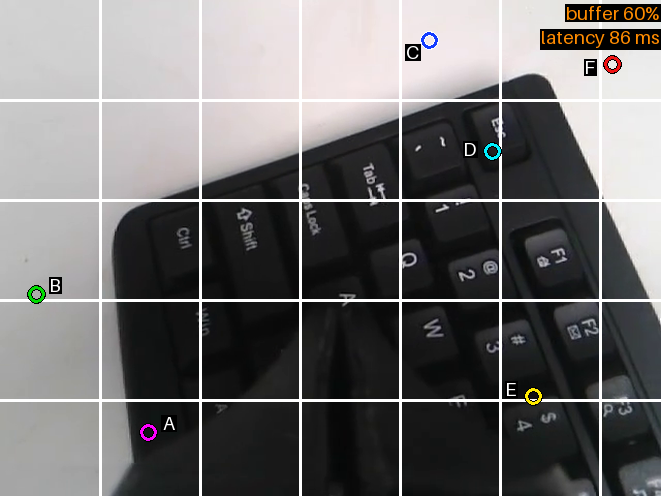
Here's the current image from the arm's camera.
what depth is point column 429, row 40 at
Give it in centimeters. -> 17.6 cm.
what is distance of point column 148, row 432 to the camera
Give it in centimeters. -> 14.1 cm.
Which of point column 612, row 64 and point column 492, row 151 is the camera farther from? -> Point column 612, row 64.
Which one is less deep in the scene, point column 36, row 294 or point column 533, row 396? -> Point column 533, row 396.
